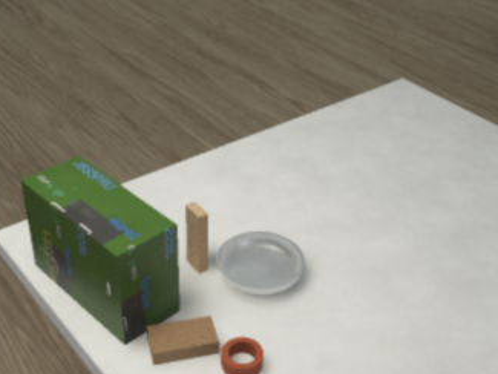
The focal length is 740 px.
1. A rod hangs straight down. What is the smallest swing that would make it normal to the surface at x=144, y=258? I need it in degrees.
90
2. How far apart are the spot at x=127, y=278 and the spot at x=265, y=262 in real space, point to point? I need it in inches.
9.0
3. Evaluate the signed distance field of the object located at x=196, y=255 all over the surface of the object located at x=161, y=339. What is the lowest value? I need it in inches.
3.7
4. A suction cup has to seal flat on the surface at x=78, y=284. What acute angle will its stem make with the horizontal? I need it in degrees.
0
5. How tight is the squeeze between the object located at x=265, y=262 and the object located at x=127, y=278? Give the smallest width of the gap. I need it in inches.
2.6
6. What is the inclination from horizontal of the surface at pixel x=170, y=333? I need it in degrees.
0
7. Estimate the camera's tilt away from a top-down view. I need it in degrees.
55
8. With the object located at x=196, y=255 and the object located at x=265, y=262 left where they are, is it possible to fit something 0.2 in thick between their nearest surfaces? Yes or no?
yes
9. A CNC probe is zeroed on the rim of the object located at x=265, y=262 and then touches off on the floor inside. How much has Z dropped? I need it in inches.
0.7
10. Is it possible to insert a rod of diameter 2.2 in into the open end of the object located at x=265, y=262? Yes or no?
yes
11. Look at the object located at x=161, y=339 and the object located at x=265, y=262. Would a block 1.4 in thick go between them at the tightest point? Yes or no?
yes
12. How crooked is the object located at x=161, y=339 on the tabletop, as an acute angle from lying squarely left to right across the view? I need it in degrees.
15
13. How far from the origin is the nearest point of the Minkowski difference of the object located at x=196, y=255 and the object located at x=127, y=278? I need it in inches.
2.4
